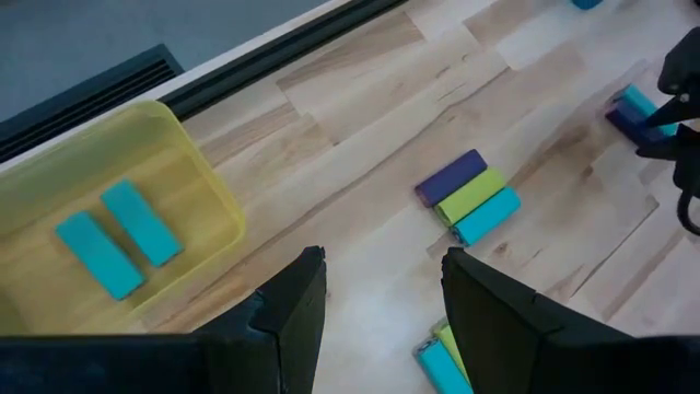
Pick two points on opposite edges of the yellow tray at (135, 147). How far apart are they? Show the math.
Actual span: about 13.6 cm
Edge pixels: (54, 147), (139, 307)
Apparent span = sqrt((139 - 54)^2 + (307 - 147)^2) = 181 px
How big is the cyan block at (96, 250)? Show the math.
Actual span: about 7.7 cm
Edge pixels: (68, 218), (131, 290)
Apparent span = sqrt((131 - 68)^2 + (290 - 218)^2) = 96 px
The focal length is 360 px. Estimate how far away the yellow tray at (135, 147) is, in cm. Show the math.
Distance = focal length * actual span / apparent span = 360 * 13.6 / 181 = 27.0 cm
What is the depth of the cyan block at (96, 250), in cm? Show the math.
Distance = focal length * actual span / apparent span = 360 * 7.7 / 96 = 28.9 cm
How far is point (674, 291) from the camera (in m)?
0.384
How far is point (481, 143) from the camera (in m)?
0.379
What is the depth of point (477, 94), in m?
0.392
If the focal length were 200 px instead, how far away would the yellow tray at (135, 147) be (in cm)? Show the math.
Distance = focal length * actual span / apparent span = 200 * 13.6 / 181 = 15.0 cm
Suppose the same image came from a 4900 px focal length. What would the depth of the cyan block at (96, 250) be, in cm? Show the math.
Distance = focal length * actual span / apparent span = 4900 * 7.7 / 96 = 393.0 cm
